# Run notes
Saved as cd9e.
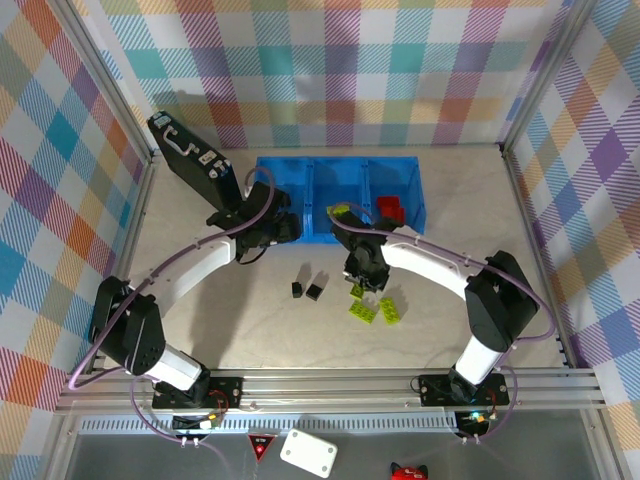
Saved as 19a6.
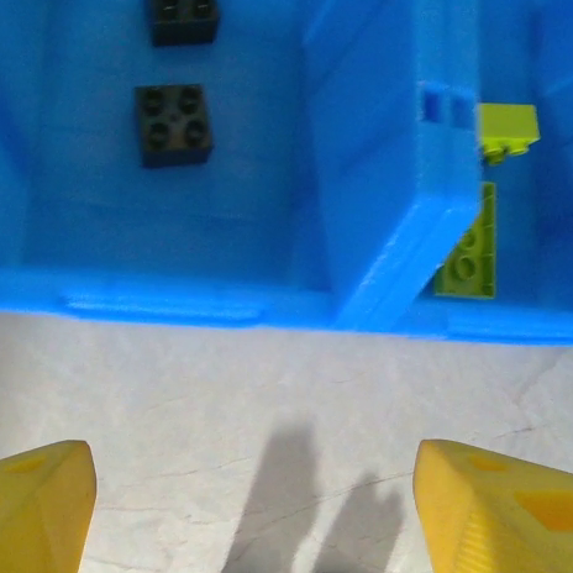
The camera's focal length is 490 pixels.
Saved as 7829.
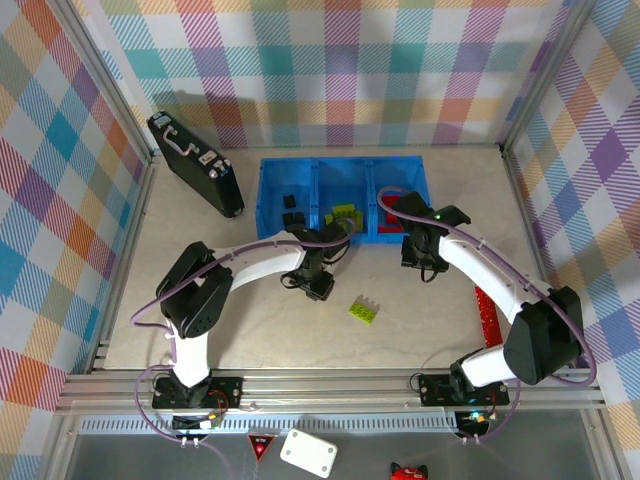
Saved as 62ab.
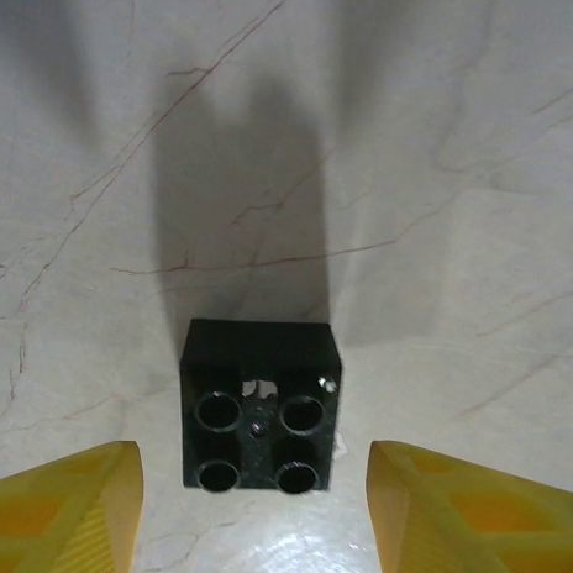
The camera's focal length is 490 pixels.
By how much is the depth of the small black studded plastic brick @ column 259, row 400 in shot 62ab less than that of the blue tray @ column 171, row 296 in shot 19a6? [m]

0.079

